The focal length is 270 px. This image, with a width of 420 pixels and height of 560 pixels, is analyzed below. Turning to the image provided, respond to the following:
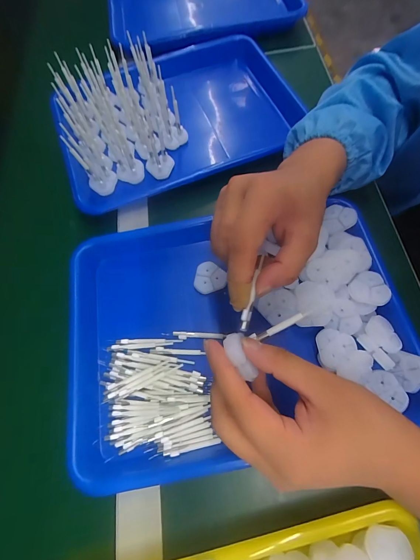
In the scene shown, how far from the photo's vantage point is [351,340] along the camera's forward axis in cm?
26.5

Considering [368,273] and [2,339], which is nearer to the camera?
[368,273]

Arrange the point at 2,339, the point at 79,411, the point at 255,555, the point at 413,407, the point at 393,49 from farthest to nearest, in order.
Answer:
the point at 2,339, the point at 393,49, the point at 79,411, the point at 413,407, the point at 255,555

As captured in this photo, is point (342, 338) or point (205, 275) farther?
point (205, 275)

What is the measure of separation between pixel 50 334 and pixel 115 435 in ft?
1.989

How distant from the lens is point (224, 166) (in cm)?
35.2

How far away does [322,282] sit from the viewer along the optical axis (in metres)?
0.282

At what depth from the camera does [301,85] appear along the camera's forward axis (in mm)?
533

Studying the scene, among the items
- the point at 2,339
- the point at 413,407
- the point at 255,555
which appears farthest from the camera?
the point at 2,339

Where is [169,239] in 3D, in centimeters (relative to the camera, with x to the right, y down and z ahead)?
(-4.8, -4.8, 32.6)

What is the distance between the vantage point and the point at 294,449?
0.508 feet

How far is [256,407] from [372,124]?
288 mm

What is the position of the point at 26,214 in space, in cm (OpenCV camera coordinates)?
(-42.5, -15.1, 63.6)

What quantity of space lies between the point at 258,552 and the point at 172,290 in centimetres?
24.8

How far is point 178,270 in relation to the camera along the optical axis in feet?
1.110

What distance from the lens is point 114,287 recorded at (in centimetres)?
32.3

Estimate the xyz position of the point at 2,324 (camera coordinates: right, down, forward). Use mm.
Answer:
(-524, 112, 691)

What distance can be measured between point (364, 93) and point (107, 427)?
419mm

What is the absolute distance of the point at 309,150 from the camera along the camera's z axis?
0.878ft

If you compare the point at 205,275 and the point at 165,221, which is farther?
the point at 165,221

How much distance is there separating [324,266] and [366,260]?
4.1cm

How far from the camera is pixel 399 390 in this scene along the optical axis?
9.93 inches

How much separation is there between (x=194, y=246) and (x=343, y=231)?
6.68 inches
